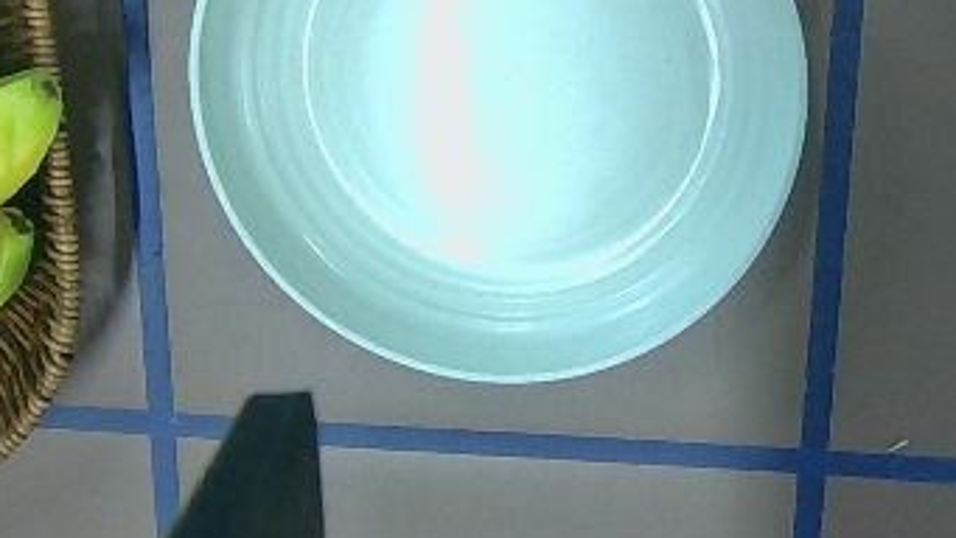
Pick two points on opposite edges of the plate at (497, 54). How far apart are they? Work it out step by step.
Physical size ≈ 19.6 cm
Edge pixels: (191, 47), (804, 111)
Size in the image = √((804 − 191)² + (111 − 47)²) = 616 px
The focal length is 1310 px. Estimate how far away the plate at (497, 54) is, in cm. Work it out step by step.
Distance = focal length × physical size ÷ size in the image = 1310 × 19.6 ÷ 616 = 41.7 cm
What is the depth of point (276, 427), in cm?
13.3
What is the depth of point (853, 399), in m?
0.463
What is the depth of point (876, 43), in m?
0.430
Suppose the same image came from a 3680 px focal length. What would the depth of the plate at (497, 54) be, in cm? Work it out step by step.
Distance = focal length × physical size ÷ size in the image = 3680 × 19.6 ÷ 616 = 117.1 cm
